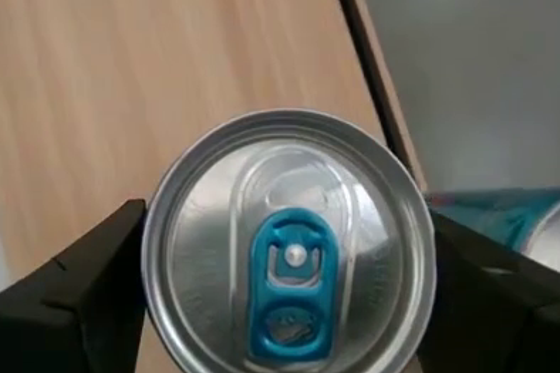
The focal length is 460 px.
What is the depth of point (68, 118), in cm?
21.9
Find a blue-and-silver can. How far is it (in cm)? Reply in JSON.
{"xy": [289, 255], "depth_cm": 8.2}
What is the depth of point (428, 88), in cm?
126.3
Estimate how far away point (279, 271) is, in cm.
8.2
